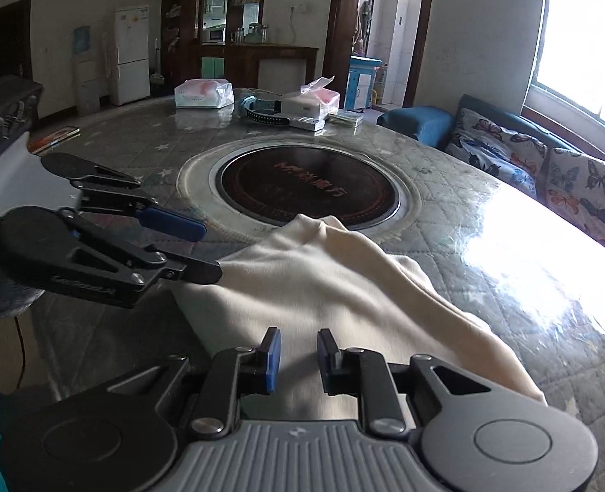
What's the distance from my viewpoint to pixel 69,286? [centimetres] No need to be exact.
12 cm
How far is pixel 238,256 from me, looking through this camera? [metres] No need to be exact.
0.23 m
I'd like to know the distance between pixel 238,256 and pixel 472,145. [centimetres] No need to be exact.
174 cm
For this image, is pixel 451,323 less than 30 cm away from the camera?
yep
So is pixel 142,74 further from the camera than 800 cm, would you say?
nope
